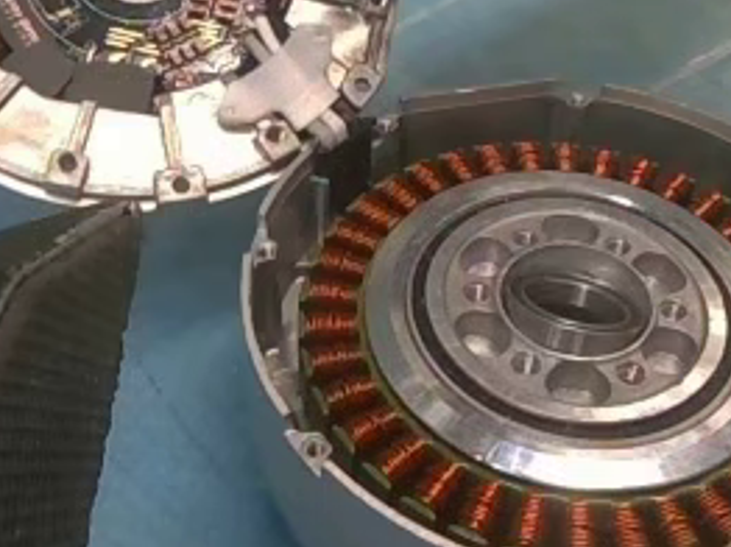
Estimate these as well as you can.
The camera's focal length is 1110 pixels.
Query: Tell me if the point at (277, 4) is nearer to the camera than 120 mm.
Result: Nope.
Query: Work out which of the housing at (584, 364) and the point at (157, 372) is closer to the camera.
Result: housing at (584, 364)
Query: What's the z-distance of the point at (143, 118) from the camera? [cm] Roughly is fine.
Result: 17
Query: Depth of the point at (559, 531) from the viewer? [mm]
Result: 136
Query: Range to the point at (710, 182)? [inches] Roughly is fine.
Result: 7
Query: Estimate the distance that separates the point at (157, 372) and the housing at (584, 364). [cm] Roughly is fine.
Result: 7
